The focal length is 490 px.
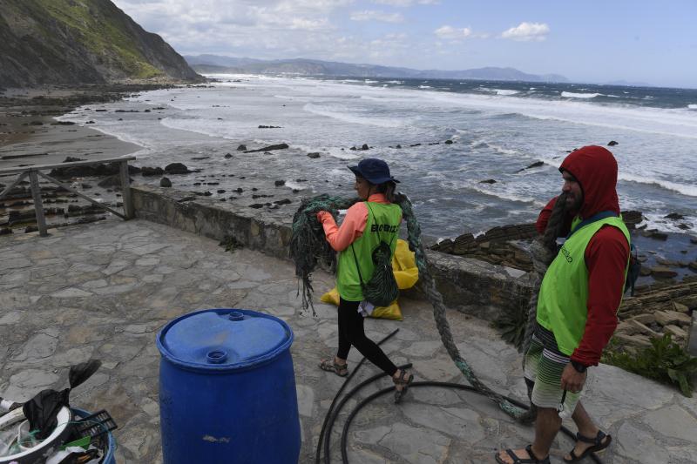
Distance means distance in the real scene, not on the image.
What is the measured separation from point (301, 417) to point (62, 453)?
1.78 meters

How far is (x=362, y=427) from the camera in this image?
10.9 feet

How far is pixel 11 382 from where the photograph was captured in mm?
3703

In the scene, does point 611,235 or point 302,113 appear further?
point 302,113

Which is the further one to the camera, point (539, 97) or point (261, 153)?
point (539, 97)

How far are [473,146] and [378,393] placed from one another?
86.4 ft

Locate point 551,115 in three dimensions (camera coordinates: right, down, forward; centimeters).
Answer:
(1909, -1100, 4581)

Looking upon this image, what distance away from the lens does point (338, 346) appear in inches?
159

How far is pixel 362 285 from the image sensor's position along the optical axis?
10.9ft

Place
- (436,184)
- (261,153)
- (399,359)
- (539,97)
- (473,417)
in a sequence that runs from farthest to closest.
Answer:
(539,97) > (261,153) > (436,184) > (399,359) > (473,417)

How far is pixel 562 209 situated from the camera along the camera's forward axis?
2.58 meters

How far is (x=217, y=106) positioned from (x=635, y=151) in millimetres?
36016

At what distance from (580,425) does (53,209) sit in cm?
1128

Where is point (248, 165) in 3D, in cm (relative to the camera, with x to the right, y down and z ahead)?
(-408, -271, 1986)

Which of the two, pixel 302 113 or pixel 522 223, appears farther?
pixel 302 113

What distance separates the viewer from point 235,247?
22.1ft

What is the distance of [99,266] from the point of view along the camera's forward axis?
6.00 m

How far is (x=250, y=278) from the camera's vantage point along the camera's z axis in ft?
19.1

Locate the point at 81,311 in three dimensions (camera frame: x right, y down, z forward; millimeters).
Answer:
(-2680, 796, 4879)

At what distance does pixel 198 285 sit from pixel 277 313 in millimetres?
1198

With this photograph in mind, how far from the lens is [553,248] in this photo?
111 inches

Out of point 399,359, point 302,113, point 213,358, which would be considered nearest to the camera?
point 213,358

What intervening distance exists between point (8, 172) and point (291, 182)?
11123 mm
